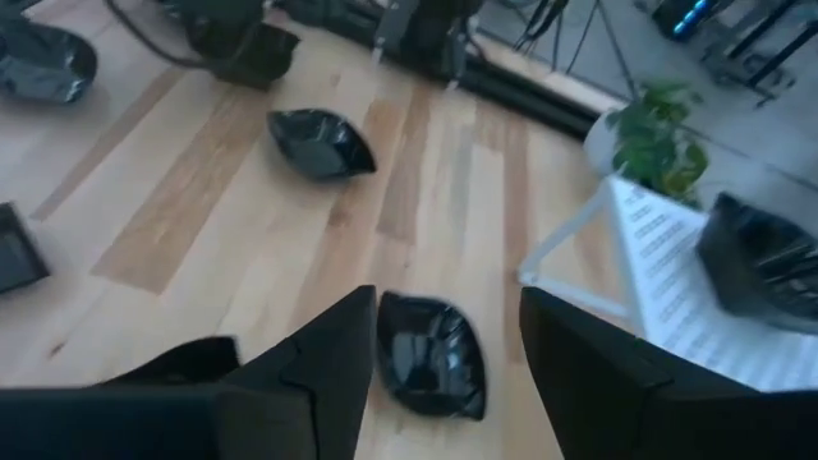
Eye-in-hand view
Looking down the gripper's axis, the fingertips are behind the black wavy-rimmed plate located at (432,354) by 15.7cm.
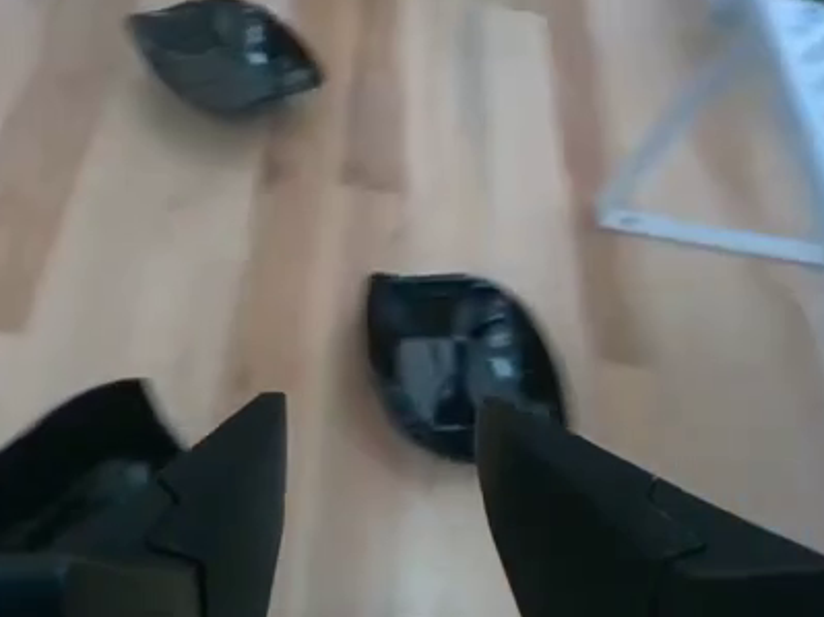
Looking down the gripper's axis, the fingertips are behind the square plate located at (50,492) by 11.5cm.
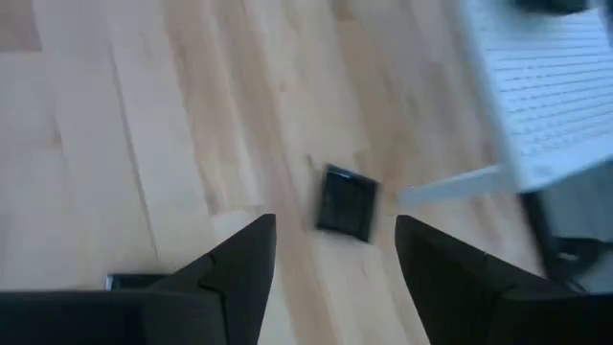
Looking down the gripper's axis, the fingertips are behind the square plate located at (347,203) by 17.6cm.
